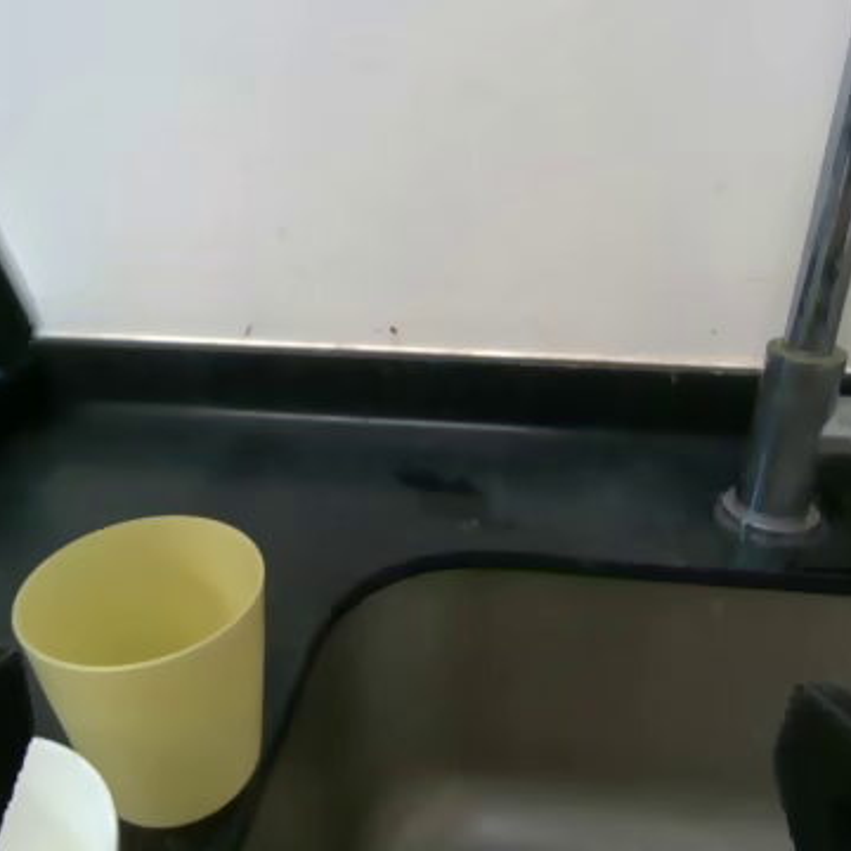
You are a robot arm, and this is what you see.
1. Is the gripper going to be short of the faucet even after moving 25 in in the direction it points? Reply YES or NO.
NO.
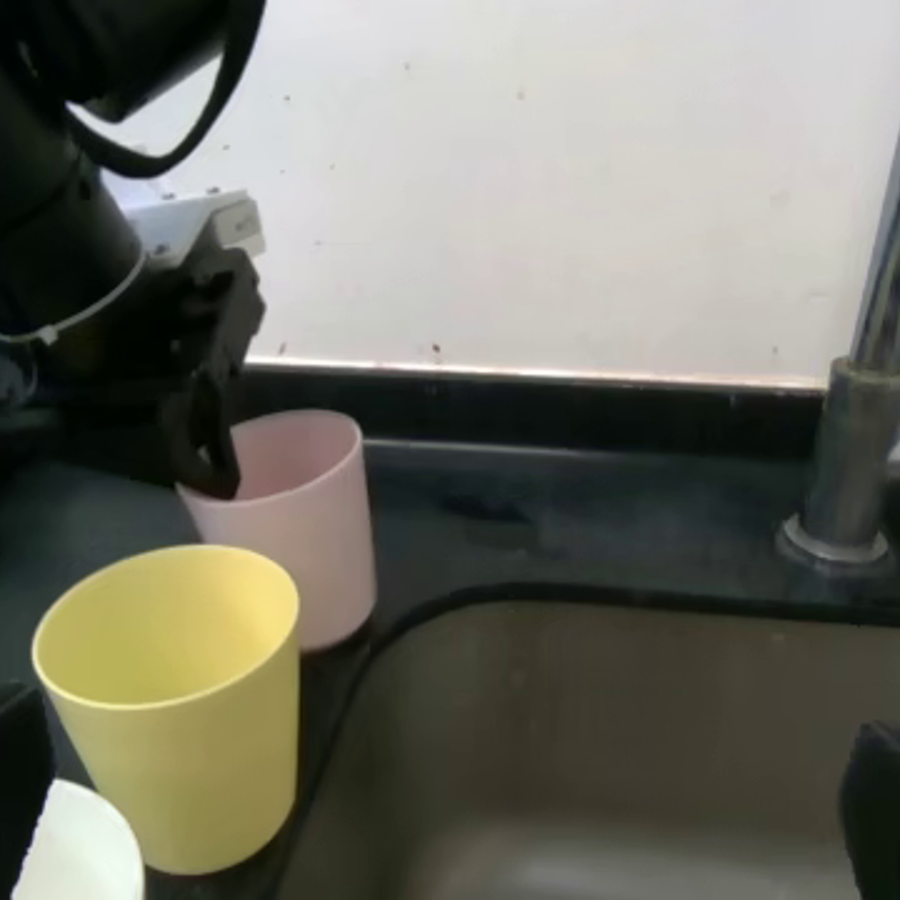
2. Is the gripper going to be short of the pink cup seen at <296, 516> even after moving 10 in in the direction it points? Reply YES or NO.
NO.
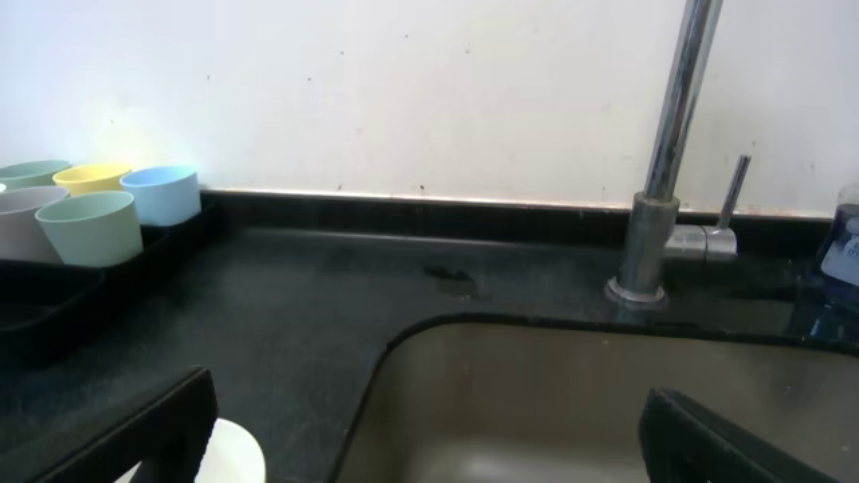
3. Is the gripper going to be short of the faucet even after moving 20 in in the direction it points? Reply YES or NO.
NO.
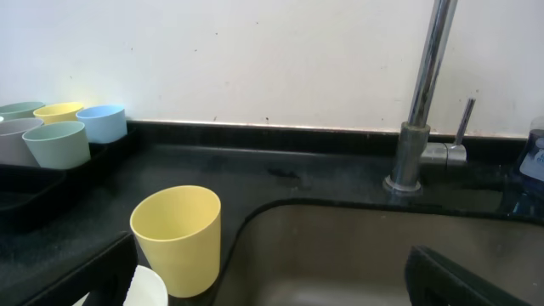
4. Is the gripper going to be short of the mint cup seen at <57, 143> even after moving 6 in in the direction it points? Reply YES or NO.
YES.
